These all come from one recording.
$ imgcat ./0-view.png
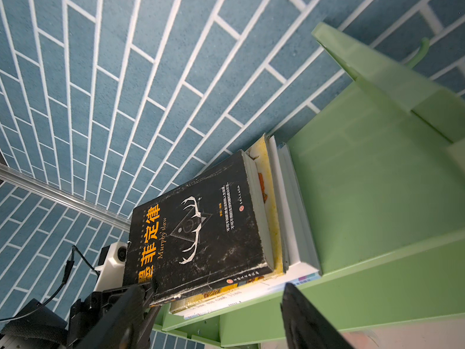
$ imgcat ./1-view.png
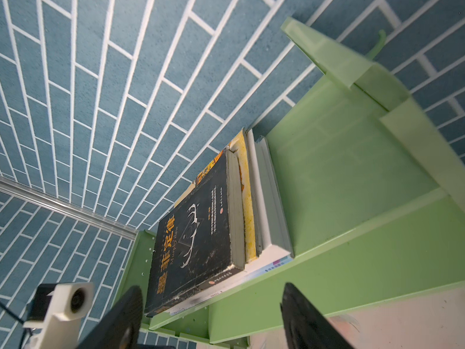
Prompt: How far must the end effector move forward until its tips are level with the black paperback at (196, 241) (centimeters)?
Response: 11.4cm

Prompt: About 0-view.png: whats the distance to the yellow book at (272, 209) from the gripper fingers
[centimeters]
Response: 14.0cm

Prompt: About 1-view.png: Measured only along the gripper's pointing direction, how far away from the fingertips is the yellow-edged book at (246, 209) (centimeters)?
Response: 11.6cm

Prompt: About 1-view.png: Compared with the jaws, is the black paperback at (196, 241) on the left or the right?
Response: left

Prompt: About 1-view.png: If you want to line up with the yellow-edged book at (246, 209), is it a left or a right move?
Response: right

